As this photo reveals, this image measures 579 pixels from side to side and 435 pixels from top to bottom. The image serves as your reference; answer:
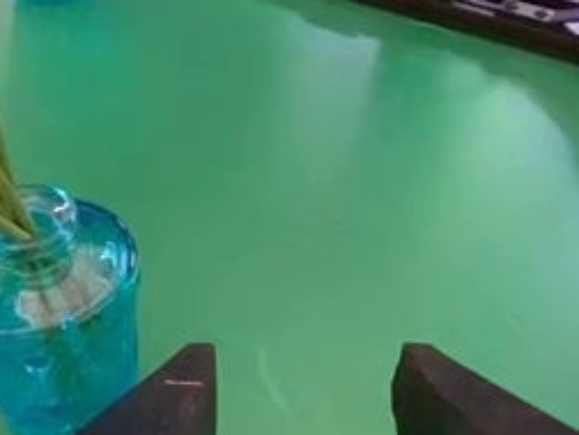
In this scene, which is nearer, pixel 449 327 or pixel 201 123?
pixel 449 327

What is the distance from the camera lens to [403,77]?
516mm

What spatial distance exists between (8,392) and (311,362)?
0.130 meters

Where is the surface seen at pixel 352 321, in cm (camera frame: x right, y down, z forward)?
(2.8, 4.8, 34.6)

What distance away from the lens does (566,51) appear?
532 millimetres

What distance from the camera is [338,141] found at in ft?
1.495

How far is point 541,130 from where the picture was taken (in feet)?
1.554

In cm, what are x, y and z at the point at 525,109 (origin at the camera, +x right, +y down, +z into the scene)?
(14.8, -6.8, 49.2)

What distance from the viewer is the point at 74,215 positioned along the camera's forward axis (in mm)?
248

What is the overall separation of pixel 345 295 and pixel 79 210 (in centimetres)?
14.1

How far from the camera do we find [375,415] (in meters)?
0.307

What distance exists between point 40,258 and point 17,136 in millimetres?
231

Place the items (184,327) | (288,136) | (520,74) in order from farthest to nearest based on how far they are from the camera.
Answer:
(520,74), (288,136), (184,327)

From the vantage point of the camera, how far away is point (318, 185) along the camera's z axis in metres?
0.421

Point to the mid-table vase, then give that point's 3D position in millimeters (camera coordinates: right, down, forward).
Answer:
(40, 302), at (-83, 28, 240)

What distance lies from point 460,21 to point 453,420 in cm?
51.7

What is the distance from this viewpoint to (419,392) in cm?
9.2

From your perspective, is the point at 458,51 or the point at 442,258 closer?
the point at 442,258
